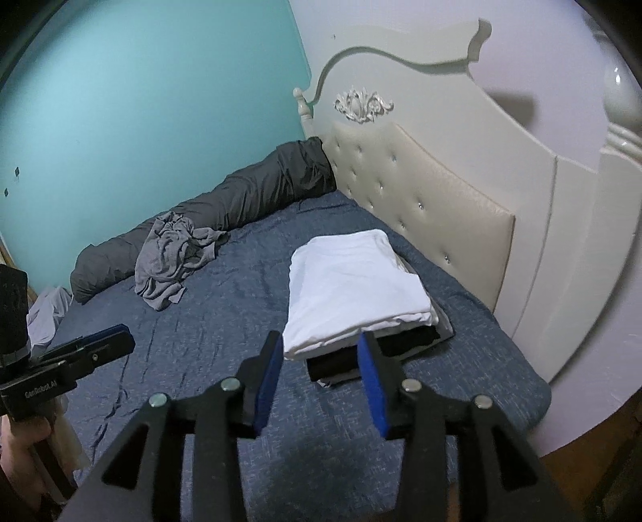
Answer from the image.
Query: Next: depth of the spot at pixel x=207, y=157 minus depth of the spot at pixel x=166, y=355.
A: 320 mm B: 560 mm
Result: B: 560 mm
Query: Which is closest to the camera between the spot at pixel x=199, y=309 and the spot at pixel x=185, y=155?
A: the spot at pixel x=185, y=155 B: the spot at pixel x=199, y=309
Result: B: the spot at pixel x=199, y=309
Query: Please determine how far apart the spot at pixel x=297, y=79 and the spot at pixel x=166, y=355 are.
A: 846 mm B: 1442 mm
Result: B: 1442 mm
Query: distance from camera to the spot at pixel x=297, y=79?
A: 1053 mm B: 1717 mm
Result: A: 1053 mm
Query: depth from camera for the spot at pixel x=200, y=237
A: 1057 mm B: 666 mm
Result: A: 1057 mm
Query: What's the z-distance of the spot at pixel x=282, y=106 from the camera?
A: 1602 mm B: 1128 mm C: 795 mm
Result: B: 1128 mm
